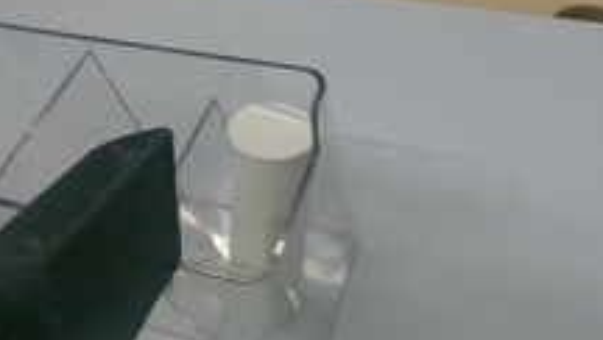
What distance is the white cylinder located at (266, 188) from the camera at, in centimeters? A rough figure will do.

~18cm

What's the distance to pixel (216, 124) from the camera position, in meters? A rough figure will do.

~0.21m

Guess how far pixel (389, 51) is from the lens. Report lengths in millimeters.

~307mm

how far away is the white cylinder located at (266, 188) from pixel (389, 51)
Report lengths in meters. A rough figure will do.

~0.15m

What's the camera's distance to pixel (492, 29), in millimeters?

~303mm

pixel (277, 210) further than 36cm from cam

no

